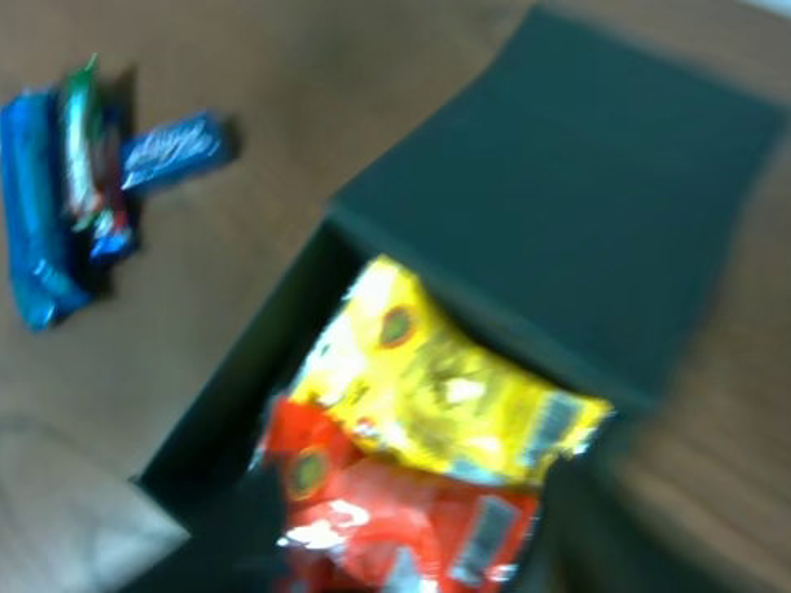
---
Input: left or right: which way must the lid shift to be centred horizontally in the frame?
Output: left
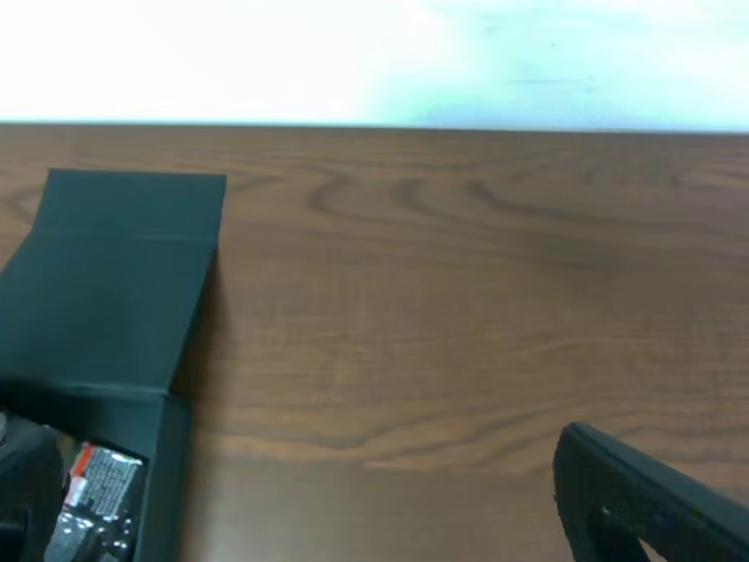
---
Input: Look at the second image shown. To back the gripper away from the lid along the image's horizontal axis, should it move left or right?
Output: right
